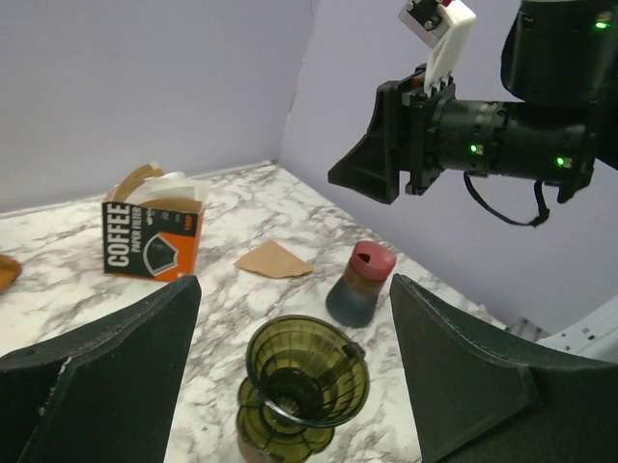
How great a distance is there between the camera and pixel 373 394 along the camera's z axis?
1.821 feet

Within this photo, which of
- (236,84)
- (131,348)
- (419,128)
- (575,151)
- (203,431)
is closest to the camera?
(131,348)

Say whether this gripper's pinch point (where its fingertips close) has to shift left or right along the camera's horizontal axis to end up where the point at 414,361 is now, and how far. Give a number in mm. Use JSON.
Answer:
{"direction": "right", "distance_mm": 38}

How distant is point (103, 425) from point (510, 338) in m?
0.092

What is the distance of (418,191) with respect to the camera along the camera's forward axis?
0.328m

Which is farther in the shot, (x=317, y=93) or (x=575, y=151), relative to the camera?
(x=317, y=93)

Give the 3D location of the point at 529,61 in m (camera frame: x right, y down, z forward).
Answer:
(0.137, -0.110, 0.235)

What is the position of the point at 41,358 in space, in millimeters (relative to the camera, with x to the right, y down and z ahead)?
(-51, 23, 71)

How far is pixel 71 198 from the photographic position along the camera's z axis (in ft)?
2.336

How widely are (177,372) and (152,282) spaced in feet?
1.728

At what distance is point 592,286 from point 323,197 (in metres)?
0.612

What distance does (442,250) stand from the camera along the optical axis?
86.9 cm

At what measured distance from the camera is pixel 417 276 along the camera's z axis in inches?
32.92

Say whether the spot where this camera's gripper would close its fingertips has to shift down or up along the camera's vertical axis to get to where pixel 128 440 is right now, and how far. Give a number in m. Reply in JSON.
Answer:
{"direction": "down", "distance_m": 0.031}

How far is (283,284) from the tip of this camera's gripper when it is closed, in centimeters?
54.6

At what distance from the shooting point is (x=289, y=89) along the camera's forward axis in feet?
3.228

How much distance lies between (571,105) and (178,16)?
656 mm

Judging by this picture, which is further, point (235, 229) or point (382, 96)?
point (235, 229)

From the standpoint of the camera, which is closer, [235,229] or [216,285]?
[216,285]

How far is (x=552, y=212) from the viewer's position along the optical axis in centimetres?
70.6

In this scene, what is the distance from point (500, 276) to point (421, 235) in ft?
0.626

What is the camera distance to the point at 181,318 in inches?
5.03

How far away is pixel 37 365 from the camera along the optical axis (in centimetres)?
6.5

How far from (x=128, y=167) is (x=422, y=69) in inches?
25.70

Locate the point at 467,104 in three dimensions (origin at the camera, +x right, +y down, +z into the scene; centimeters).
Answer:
(12.1, -10.2, 29.2)

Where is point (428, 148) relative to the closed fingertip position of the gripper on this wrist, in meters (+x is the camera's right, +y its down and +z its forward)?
(0.099, -0.089, 0.152)

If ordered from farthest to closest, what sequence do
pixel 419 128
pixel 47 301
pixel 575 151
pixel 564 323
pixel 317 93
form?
1. pixel 317 93
2. pixel 564 323
3. pixel 47 301
4. pixel 419 128
5. pixel 575 151
